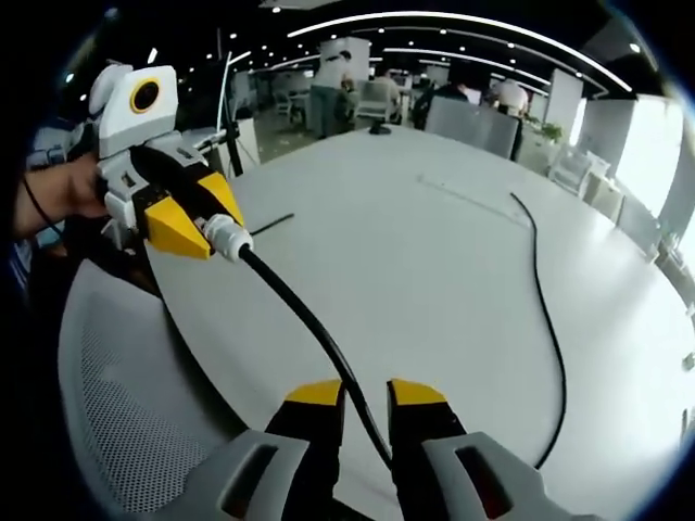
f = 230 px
Measure how far the surface at 409,249 and the surface at 522,315 are from each other.
a. 20.4 centimeters
b. 31.9 centimeters
a.
Work out how far the surface at 229,332 is from the surface at 359,437.
a. 4.3 centimeters
b. 19.6 centimeters
c. 9.1 centimeters
d. 42.0 centimeters
b.
Order the surface at 409,249 and the surface at 359,437 by distance to the camera: which is closest?
a. the surface at 359,437
b. the surface at 409,249
a.
how far away is the surface at 522,315 from the camera in this shot
a. 75.0 centimeters
b. 26.3 centimeters
c. 44.4 centimeters
d. 126.7 centimeters
b.
Which is closer: the surface at 494,164, the surface at 229,332?
a. the surface at 494,164
b. the surface at 229,332
b.
